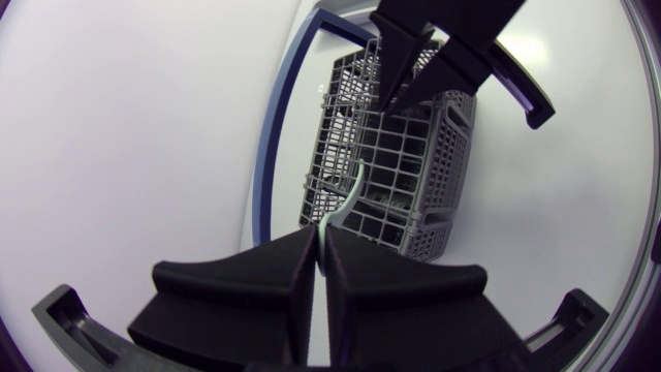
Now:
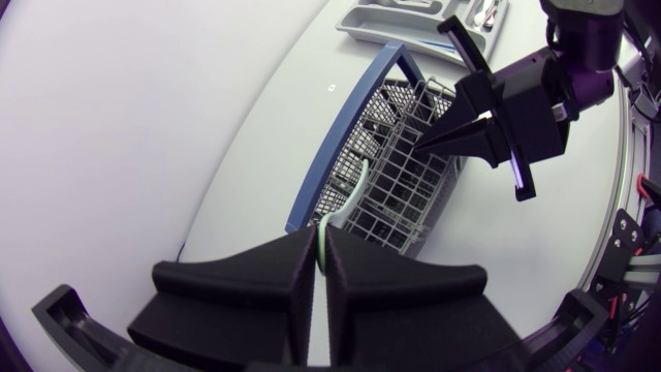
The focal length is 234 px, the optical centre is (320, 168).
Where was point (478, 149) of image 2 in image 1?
[441, 72]
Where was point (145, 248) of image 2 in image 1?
hidden
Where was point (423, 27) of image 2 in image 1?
out of view
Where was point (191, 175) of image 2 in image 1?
[222, 215]
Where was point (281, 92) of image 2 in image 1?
hidden
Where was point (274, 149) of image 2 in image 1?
[287, 167]
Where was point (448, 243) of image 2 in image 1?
[483, 214]
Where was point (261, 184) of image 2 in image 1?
[284, 205]
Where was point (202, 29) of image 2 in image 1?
[186, 78]
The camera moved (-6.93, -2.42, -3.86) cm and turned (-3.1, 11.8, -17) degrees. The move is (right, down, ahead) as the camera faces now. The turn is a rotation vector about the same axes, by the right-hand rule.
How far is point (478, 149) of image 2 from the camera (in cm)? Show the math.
Match in image 1: (441, 72)
Lens distortion: too large to triangulate
Depth ≈ 15.4 cm
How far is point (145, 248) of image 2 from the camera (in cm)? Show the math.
Match in image 1: hidden, so can't triangulate
Depth ≈ 61.4 cm
